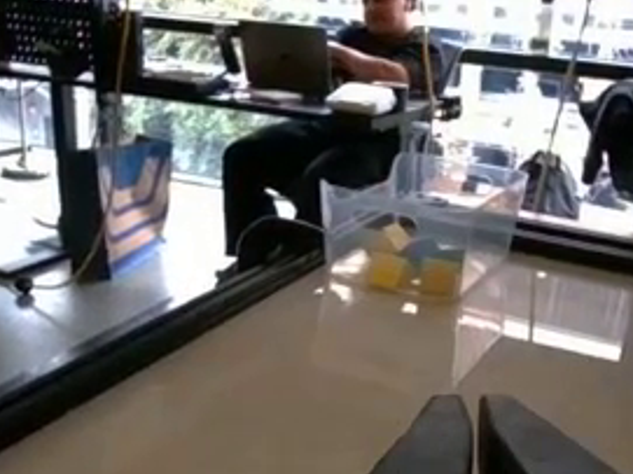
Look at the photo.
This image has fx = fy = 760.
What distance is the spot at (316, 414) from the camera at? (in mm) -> approximately 434 mm
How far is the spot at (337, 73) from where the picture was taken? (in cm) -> approximately 240.4 cm
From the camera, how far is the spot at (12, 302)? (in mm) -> approximately 2680 mm
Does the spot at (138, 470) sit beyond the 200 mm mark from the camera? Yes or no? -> yes
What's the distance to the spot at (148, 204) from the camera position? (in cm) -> approximately 316.6 cm
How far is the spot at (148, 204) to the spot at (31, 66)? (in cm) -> approximately 78.2 cm
